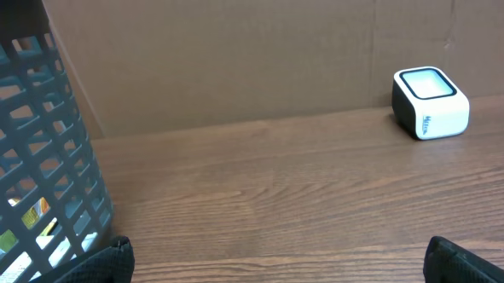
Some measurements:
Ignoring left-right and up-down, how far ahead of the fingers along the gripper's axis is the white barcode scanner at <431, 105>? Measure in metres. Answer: About 0.359 m, forward only.
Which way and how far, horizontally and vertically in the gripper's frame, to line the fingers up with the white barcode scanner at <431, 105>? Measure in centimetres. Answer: Move the gripper 25.1 cm right and 5.1 cm down.
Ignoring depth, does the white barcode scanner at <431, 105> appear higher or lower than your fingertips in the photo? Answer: The white barcode scanner at <431, 105> is higher in the photo.
